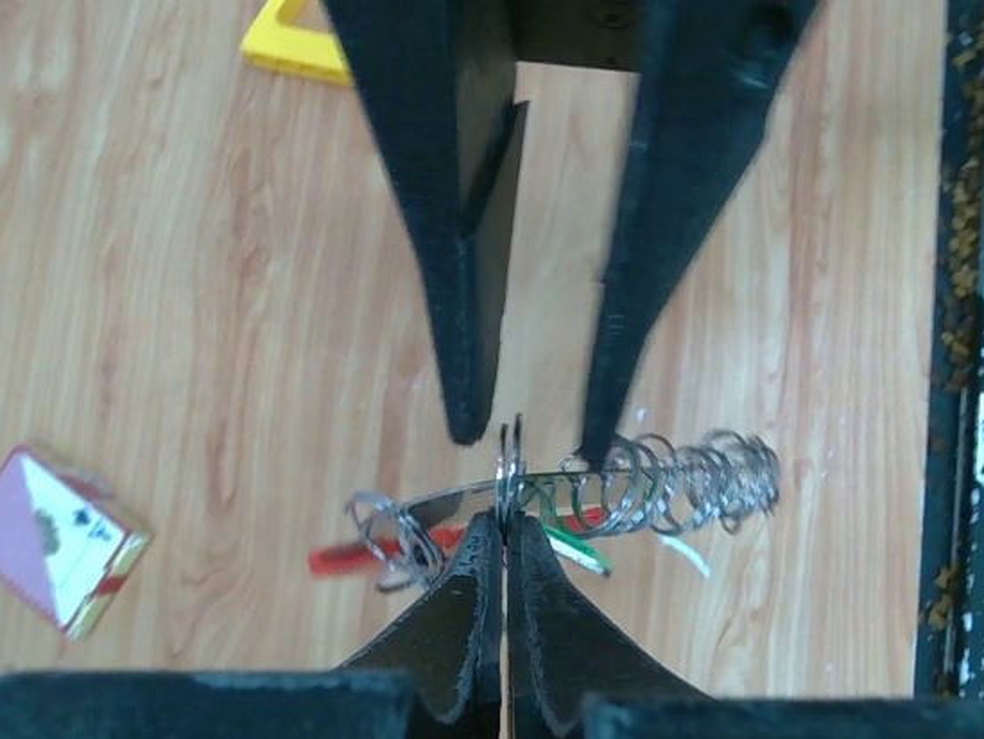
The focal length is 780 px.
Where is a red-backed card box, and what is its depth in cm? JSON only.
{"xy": [49, 533], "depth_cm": 41.6}
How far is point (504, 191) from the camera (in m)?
0.144
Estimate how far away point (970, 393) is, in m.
0.381
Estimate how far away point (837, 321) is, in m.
0.387
